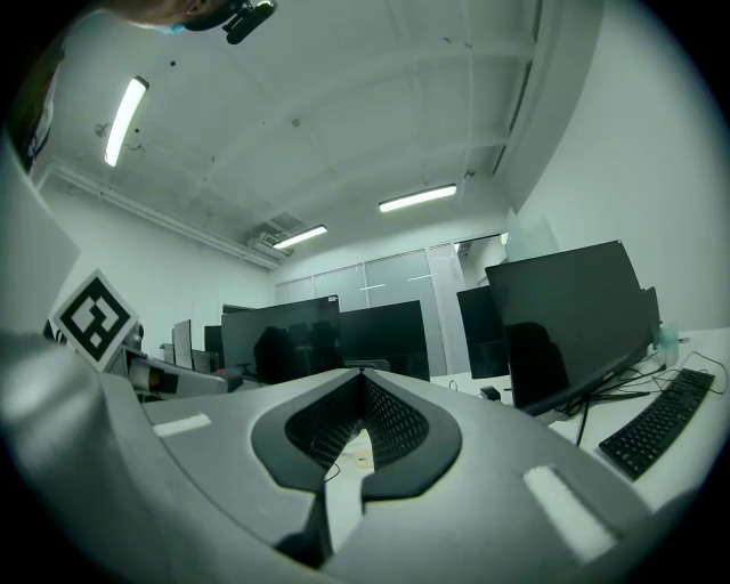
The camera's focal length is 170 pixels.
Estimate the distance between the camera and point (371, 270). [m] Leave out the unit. 3.14
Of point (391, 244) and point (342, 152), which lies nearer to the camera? point (342, 152)
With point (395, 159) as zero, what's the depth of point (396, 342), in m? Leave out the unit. -1.44
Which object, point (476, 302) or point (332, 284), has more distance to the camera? point (332, 284)
